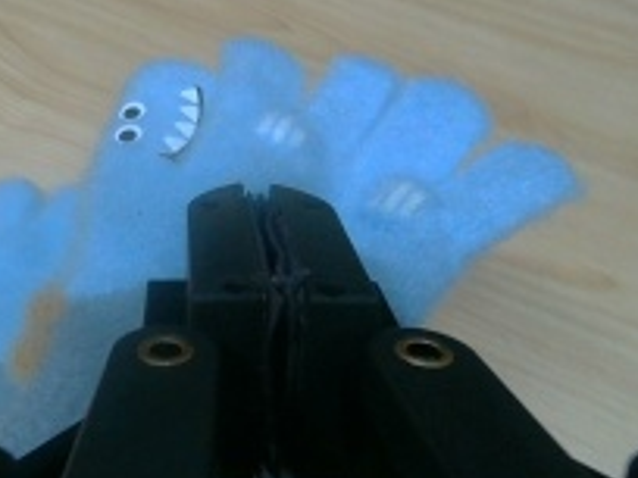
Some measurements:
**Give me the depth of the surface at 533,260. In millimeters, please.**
259

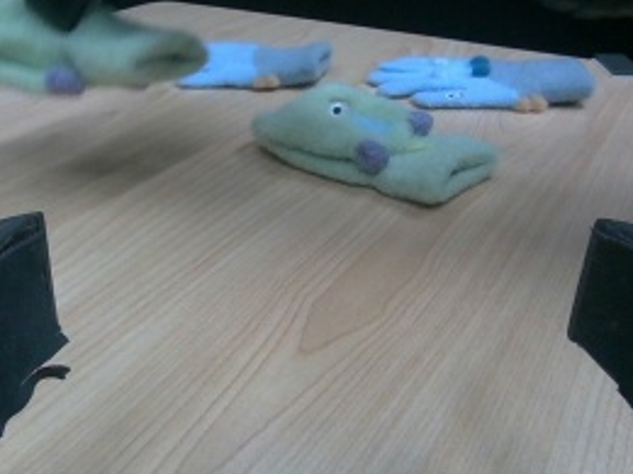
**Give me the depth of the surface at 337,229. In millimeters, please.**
233

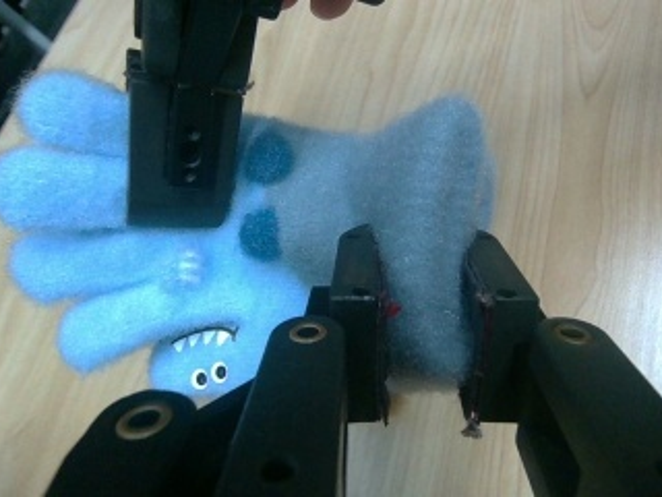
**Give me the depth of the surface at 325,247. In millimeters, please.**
99

